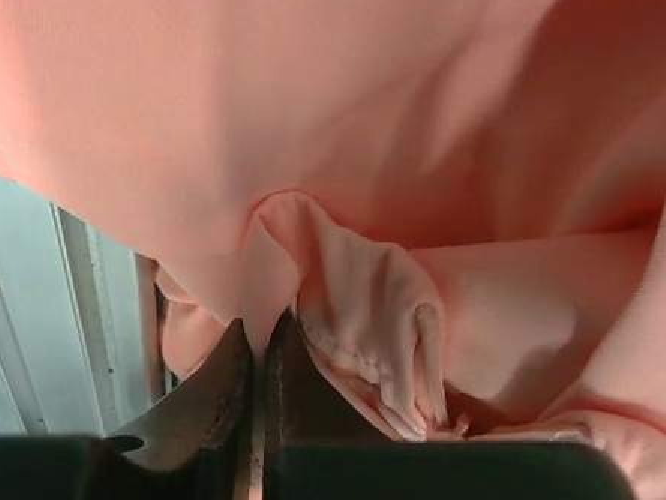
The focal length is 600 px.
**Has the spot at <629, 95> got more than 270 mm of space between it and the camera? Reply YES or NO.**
NO

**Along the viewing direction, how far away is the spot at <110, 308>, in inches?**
I'd say 6 in.

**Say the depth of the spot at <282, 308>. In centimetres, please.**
It's about 13 cm away.

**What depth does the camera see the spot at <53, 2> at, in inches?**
4 in from the camera.

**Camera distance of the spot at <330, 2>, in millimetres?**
About 103 mm.

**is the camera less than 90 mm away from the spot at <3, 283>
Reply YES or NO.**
NO

